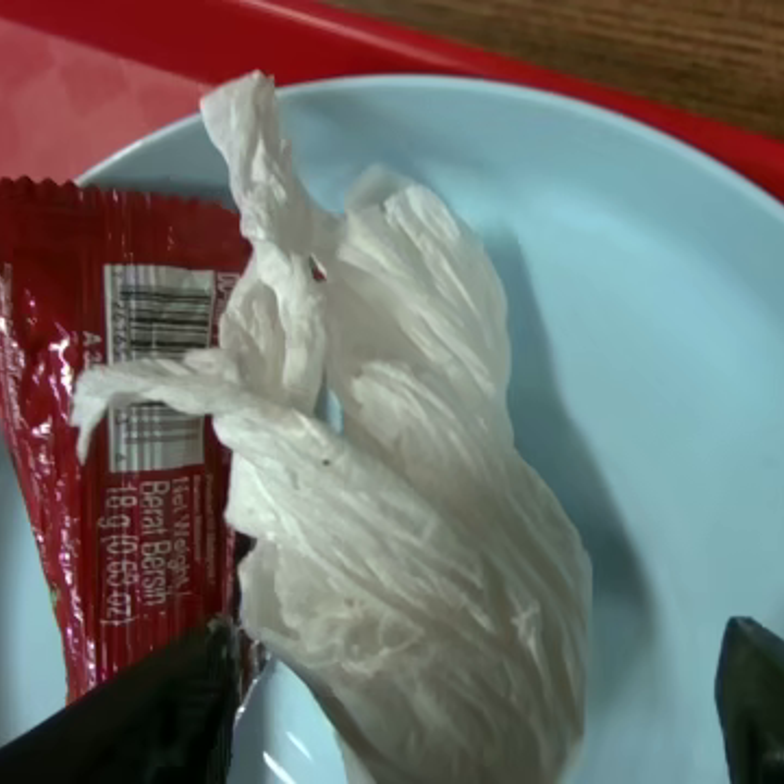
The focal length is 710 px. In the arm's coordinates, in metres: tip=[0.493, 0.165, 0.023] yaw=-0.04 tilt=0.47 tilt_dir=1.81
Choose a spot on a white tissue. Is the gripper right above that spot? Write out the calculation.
White tissue: at (419, 565)
Going straight down, the gripper lands at: (475, 649)
Error right in the picture ≈ -0.007 m
Error up in the picture ≈ 0.013 m
Picture right, in the arm's axes = (cos(yaw), sin(yaw)) = (cos(-0.04), sin(-0.04)) = (0.999, -0.040)
Picture up, in the arm's axes = (-sin(yaw), cos(yaw)) = (0.040, 0.999)
Move = error right × picture right + error up × picture up = -0.007 × (0.999, -0.040) + 0.013 × (0.040, 0.999) = (-0.006, 0.013) m
Target = tip + move = (0.493, 0.165) + (-0.006, 0.013) = (0.487, 0.178) m
Length of the move = √((-0.006)² + 0.013²) = 0.014 m
Lined up (within 0.02 m)? 0.014 < 0.02, so yes
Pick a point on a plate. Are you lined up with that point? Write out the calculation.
Plate: at (748, 436)
Going straight down, the gripper lands at: (475, 649)
Error right in the picture ≈ 0.041 m
Error up in the picture ≈ 0.029 m
Picture right, in the arm's axes = (cos(yaw), sin(yaw)) = (cos(-0.04), sin(-0.04)) = (0.999, -0.040)
Picture up, in the arm's axes = (-sin(yaw), cos(yaw)) = (0.040, 0.999)
Move = error right × picture right + error up × picture up = 0.041 × (0.999, -0.040) + 0.029 × (0.040, 0.999) = (0.042, 0.027) m
Target = tip + move = (0.493, 0.165) + (0.042, 0.027) = (0.535, 0.192) m
Length of the move = √(0.042² + 0.027²) = 0.050 m
Lined up (within 0.02 m)? 0.050 ≥ 0.02, so no
